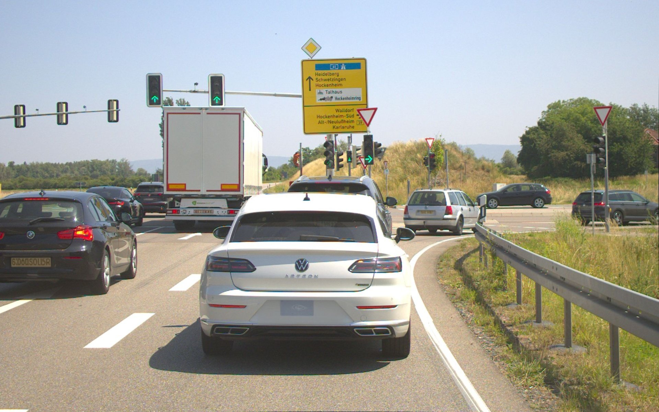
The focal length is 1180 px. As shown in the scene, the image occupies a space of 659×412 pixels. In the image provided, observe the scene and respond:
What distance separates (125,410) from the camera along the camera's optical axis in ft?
25.9

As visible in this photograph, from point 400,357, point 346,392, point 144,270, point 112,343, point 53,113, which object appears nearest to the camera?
point 346,392

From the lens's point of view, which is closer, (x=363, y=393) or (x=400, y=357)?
(x=363, y=393)

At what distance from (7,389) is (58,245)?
6.26m

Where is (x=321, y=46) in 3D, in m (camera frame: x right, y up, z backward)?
(-0.23, 6.19, -47.33)

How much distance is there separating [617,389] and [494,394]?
0.98 m

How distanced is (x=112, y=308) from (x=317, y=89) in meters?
33.4

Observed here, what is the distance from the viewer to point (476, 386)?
353 inches

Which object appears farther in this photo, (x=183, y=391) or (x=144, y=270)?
(x=144, y=270)

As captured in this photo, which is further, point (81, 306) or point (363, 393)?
point (81, 306)

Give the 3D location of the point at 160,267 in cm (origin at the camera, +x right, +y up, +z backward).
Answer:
(-303, -118, -2138)

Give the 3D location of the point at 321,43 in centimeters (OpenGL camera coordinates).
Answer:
(-23, 635, -4732)

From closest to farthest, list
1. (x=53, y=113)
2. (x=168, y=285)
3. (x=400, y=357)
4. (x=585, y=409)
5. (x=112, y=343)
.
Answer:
(x=585, y=409) → (x=400, y=357) → (x=112, y=343) → (x=168, y=285) → (x=53, y=113)

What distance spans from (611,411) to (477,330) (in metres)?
4.70

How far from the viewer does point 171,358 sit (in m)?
10.4

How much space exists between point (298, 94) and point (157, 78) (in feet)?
18.8

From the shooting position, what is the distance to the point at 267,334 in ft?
30.2

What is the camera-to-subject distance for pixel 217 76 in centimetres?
4704

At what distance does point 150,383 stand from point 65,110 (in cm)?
6245

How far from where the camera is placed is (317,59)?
47298 mm

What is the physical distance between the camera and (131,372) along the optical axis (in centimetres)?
951

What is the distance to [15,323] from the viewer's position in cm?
1288

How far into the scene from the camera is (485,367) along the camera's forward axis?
9.83 m
